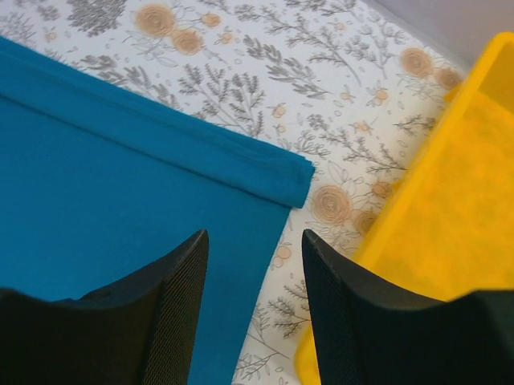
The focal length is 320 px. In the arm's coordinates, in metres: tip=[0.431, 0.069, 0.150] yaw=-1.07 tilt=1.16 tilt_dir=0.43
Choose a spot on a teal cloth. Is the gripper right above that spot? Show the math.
Teal cloth: pixel (113, 176)
Where the gripper would land: (234, 260)
Offset right in the picture ≈ -0.109 m
Offset up in the picture ≈ 0.072 m
Picture right, in the arm's axes = (cos(yaw), sin(yaw)) = (cos(-1.07), sin(-1.07)) = (0.480, -0.877)
Picture up, in the arm's axes = (-sin(yaw), cos(yaw)) = (0.877, 0.480)
Move = offset right × picture right + offset up × picture up = -0.109 × (0.480, -0.877) + 0.072 × (0.877, 0.480) = (0.011, 0.130) m
Target = tip + move = (0.431, 0.069) + (0.011, 0.130) = (0.442, 0.199) m
Length of the move = √(0.011² + 0.130²) = 0.130 m
Lined up (within 0.02 m)? 0.130 ≥ 0.02, so no
